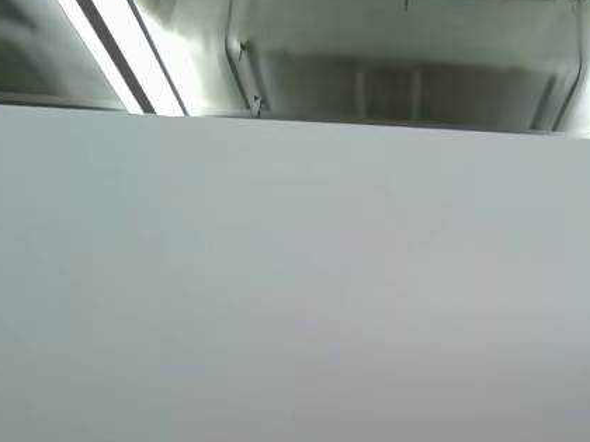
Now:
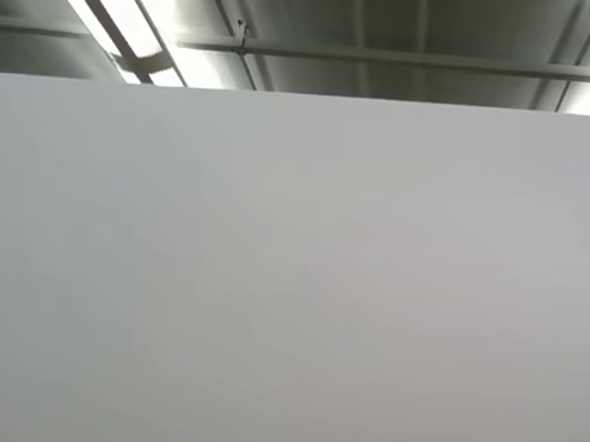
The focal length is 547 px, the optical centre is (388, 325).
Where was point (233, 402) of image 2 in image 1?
[284, 325]
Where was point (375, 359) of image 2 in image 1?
[384, 294]
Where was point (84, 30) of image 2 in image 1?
[120, 105]
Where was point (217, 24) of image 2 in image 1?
[235, 100]
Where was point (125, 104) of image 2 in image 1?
[211, 128]
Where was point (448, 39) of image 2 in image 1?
[440, 110]
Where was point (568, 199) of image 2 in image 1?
[516, 187]
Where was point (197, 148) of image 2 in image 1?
[260, 156]
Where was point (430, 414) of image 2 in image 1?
[423, 331]
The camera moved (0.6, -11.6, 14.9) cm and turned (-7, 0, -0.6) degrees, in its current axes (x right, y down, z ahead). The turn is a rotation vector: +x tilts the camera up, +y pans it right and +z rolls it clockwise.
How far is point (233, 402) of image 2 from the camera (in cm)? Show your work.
In image 1: (284, 325)
Lens distortion: small
Corrected for the turn = (284, 325) rotated by (7, 0, 0.6) degrees = (284, 257)
Shift in y = 257 - 402 = -145 px
Pixels from centre = 257 - 325 = -68 px
Depth = (focal length * move down - pixels from centre * move ahead) / shift = (547 * (-11.6) - (-68) * 14.9) / (-145) = (-6345.2 - (-1013.2)) / (-145) = -5332 / (-145) = 36.8 cm
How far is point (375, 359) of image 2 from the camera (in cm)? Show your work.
In image 1: (384, 294)
Lens distortion: small
Corrected for the turn = (384, 294) rotated by (7, 0, 0.6) degrees = (385, 226)
Shift in y = 226 - 359 = -133 px
Pixels from centre = 226 - 325 = -99 px
Depth = (focal length * move down - pixels from centre * move ahead) / shift = (547 * (-11.6) - (-99) * 14.9) / (-133) = (-6345.2 - (-1475.1)) / (-133) = -4870.1 / (-133) = 36.6 cm
